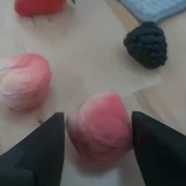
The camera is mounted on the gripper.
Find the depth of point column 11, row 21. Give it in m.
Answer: 0.16 metres
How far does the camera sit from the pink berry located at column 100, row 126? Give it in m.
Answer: 0.10 metres
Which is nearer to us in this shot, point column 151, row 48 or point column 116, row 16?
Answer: Point column 151, row 48
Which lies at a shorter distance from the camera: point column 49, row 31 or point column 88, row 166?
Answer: Point column 88, row 166
